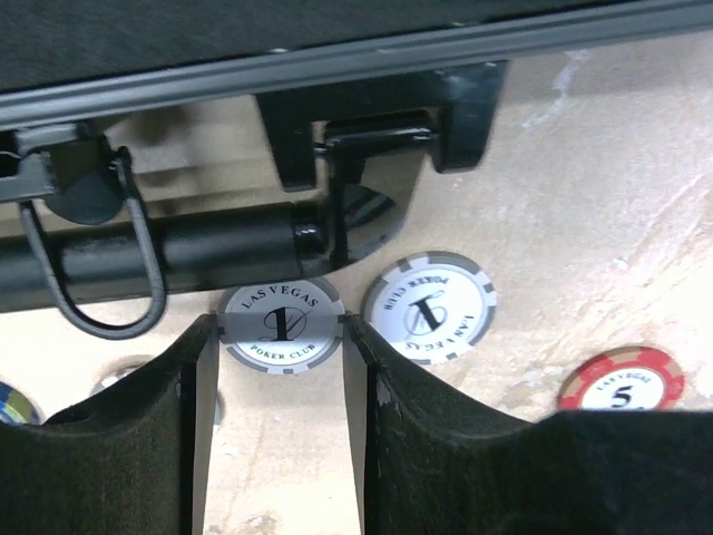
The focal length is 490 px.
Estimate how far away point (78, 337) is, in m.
0.156
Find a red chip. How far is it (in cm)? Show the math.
Pixel: (631, 379)
Opposite edges: (568, 378), (684, 378)
Apparent size = 684 - 568 = 116 px
True size ≈ 3.8 cm
Distance = focal length · true size / apparent size = 490 · 3.8 / 116 = 16.1 cm
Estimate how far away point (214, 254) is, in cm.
11.4
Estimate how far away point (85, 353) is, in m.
0.159
